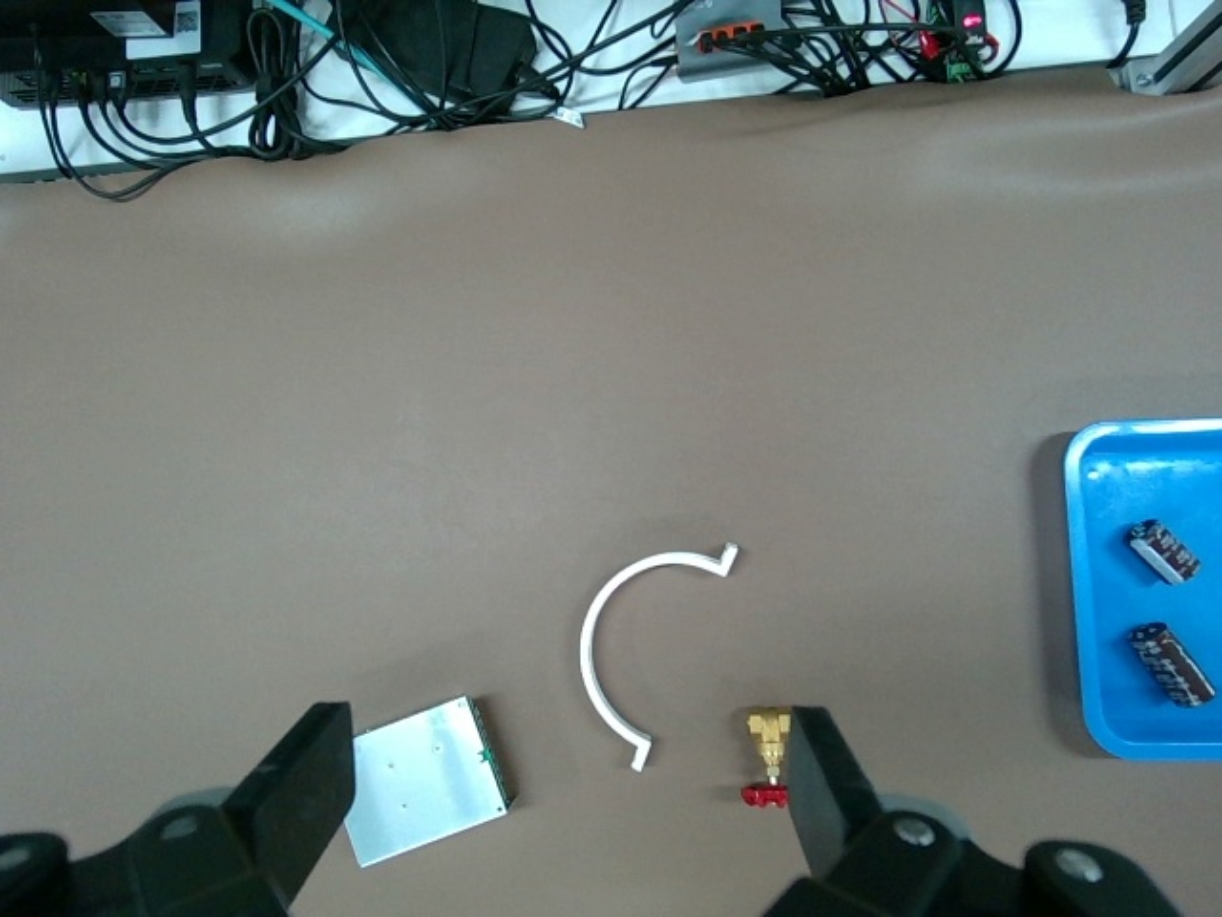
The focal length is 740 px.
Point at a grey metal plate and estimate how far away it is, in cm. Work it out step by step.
Pixel: (430, 784)
Opposite edges: (394, 723), (437, 840)
Span in pixels = √((437 − 394)² + (840 − 723)²) = 125 px
Real span ≈ 9.8 cm
Distance = focal length × real span ÷ span in pixels = 740 × 9.8 ÷ 125 = 58.0 cm
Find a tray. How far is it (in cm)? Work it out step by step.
Pixel: (1131, 469)
Opposite edges: (1143, 421), (1143, 759)
Span in pixels = 759 − 421 = 338 px
Real span ≈ 26.2 cm
Distance = focal length × real span ÷ span in pixels = 740 × 26.2 ÷ 338 = 57.4 cm
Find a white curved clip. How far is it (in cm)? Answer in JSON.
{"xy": [680, 558], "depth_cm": 60.9}
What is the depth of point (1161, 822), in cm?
58.5
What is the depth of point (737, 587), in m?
0.63
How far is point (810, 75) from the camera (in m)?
0.66
